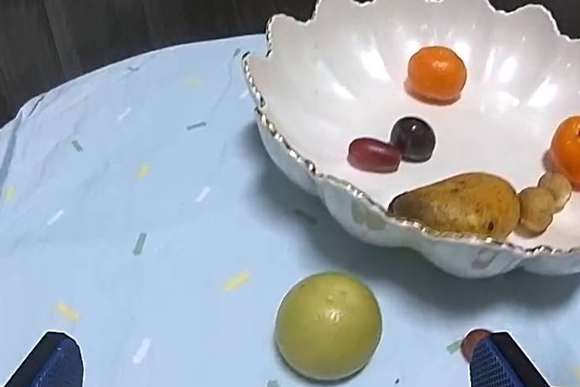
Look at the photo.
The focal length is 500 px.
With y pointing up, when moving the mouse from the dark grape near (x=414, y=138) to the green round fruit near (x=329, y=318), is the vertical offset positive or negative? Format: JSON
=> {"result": "negative"}
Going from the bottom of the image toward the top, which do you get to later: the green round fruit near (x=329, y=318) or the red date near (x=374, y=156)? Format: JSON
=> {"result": "the red date"}
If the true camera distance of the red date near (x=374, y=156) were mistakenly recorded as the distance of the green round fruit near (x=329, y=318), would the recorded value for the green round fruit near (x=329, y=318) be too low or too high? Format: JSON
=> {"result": "too high"}
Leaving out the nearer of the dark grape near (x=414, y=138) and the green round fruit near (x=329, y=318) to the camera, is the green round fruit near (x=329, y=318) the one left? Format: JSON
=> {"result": "no"}
